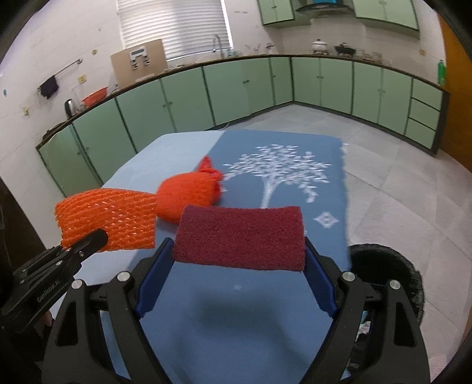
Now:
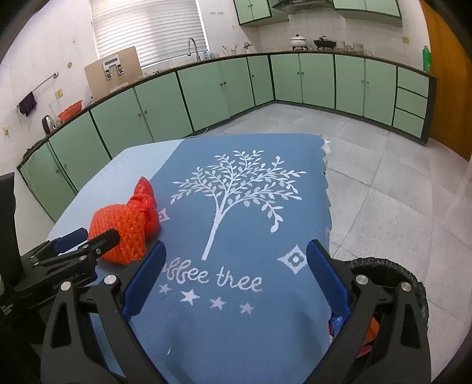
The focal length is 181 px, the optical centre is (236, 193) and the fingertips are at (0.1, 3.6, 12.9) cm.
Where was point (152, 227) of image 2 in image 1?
[216, 196]
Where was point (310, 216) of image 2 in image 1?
[336, 194]
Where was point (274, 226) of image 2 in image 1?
[309, 198]
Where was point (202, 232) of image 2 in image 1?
[255, 201]
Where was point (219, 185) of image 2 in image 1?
[264, 169]
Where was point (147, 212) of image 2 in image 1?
[216, 182]
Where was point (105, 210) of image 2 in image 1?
[178, 176]
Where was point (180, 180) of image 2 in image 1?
[230, 163]
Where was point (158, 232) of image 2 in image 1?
[219, 200]
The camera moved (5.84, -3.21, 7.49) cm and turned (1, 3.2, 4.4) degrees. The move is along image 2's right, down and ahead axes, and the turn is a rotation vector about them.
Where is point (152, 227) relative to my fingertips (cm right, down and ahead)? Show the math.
In image 1: (216, 196)
Lens distortion: too large to triangulate
Depth ~ 20.2 cm
Right of the camera ~ -10.3 cm
Down from the camera ~ 4.2 cm
From the fingertips = (right, down, depth) - fingertips = (-10.3, 4.2, 20.2) - (0.1, 3.6, 12.9) = (-10.4, 0.6, 7.3) cm
Would closing now pinch that exact spot? no
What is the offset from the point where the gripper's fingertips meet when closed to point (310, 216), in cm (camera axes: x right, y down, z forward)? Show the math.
In image 1: (336, 194)
Lens distortion: too large to triangulate
Depth ~ 19.7 cm
Right of the camera ~ 8.5 cm
Down from the camera ~ 2.7 cm
From the fingertips = (right, down, depth) - fingertips = (8.5, 2.7, 19.7) - (0.1, 3.6, 12.9) = (8.4, -0.9, 6.8) cm
Would closing now pinch that exact spot? no
